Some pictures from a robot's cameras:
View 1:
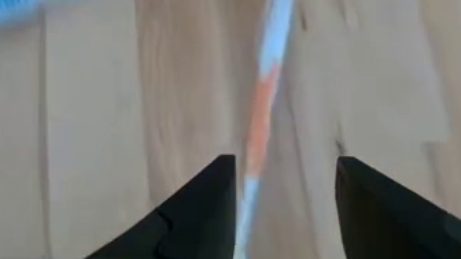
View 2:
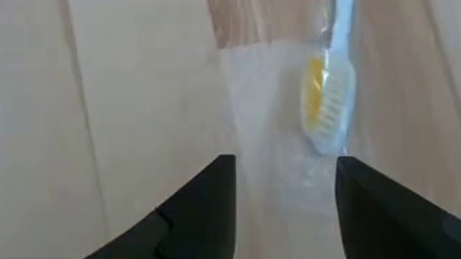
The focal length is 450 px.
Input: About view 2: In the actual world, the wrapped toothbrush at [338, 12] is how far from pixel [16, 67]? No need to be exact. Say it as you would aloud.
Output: Eleven centimetres
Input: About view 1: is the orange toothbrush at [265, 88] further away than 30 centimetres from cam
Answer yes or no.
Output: No
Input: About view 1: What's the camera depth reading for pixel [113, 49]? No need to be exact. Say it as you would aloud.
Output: Twenty-two centimetres
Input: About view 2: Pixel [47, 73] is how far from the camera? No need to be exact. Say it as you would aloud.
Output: Fourteen centimetres
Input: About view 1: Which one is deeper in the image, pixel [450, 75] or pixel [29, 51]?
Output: Pixel [450, 75]
